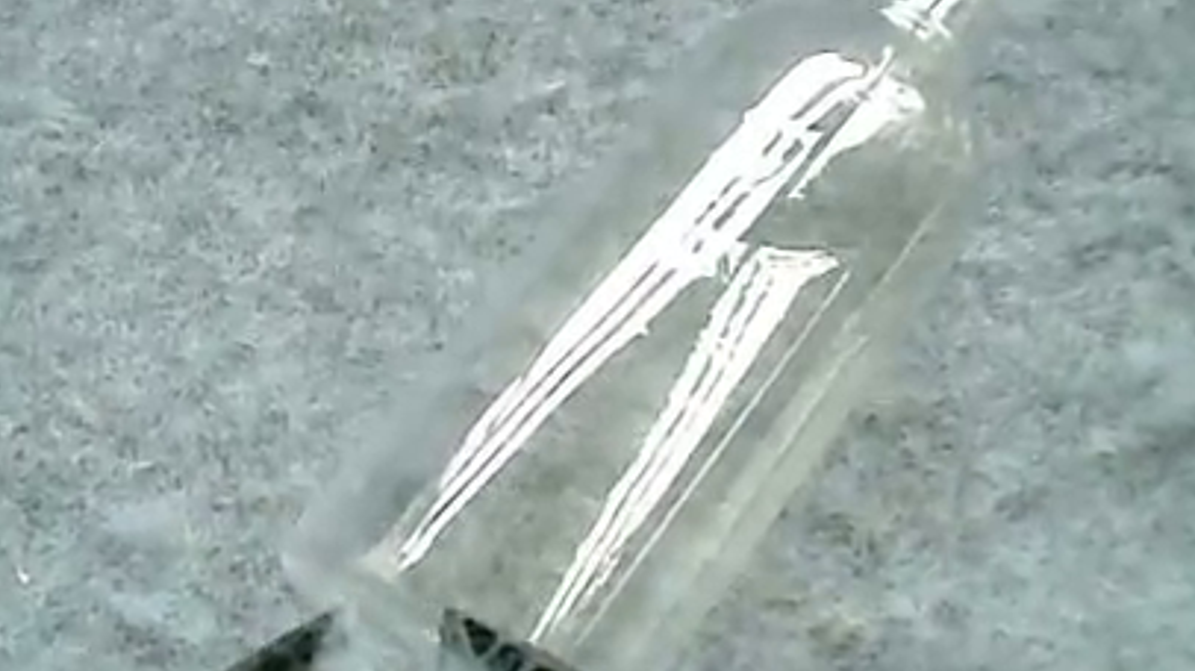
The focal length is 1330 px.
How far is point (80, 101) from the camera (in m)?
0.201
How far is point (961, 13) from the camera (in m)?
0.193
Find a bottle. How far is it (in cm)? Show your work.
Pixel: (584, 469)
Endpoints: (541, 206), (834, 428)
Size in the image = √((834 - 541)² + (428 - 206)²) = 368 px
Physical size ≈ 5.1 cm
Distance = focal length · physical size / size in the image = 1330 · 5.1 / 368 = 18.4 cm
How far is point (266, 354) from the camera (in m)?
0.183
